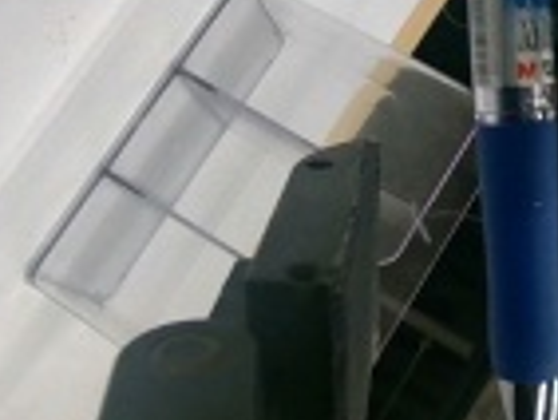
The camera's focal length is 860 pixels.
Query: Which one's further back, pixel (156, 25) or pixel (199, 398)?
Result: pixel (156, 25)
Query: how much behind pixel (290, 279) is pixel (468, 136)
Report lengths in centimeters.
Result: approximately 18.8 centimeters
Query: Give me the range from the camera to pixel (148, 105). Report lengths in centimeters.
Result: approximately 29.8 centimeters
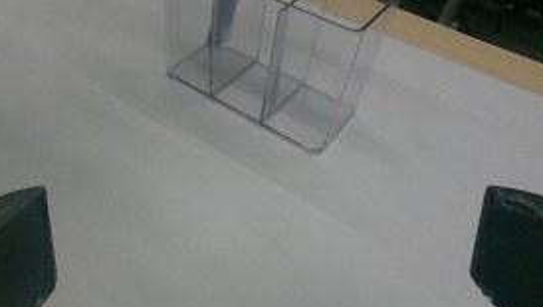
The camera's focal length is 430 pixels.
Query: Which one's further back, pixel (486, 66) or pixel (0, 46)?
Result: pixel (486, 66)
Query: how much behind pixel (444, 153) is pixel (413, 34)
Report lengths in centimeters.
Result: approximately 14.8 centimeters
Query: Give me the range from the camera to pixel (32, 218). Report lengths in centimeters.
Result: approximately 7.6 centimeters
